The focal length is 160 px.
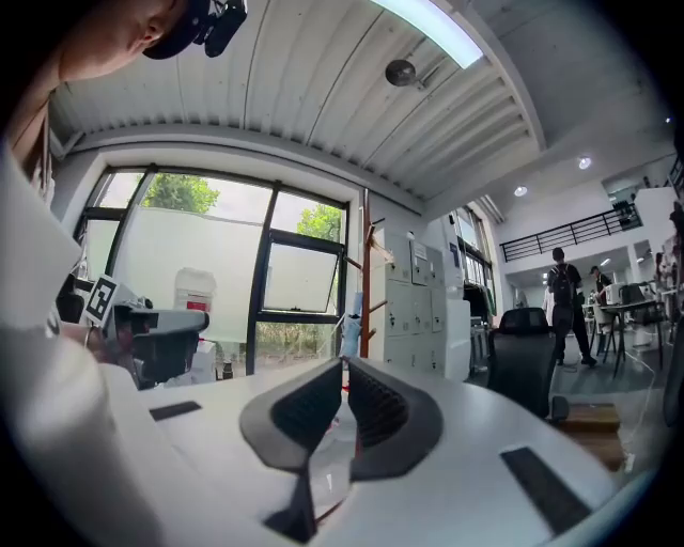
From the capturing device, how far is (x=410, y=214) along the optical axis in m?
2.417

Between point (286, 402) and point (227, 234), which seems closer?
point (286, 402)

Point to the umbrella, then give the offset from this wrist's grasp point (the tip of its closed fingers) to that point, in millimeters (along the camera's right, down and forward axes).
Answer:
[351,332], offset (35, 167, 508)

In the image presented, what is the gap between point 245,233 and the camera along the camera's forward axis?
1.588m

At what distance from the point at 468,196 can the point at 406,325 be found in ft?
6.590

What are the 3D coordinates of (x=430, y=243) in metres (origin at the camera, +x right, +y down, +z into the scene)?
(1.447, -0.563, 2.511)

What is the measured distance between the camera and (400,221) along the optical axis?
2.237m

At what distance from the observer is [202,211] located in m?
1.394

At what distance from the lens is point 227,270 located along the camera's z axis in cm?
144.5

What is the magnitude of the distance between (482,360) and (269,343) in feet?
9.831

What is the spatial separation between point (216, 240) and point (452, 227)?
413.7 cm

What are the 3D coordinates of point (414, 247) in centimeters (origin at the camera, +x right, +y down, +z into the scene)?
(69.4, -29.0, 152.0)

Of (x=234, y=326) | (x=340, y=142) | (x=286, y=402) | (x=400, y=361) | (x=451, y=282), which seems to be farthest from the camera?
(x=451, y=282)

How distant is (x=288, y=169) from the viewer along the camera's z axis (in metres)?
1.598

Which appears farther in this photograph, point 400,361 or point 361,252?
point 361,252

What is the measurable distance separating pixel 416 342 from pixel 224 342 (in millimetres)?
1810

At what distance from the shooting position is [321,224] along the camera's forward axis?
6.771ft

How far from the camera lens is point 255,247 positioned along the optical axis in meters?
1.618
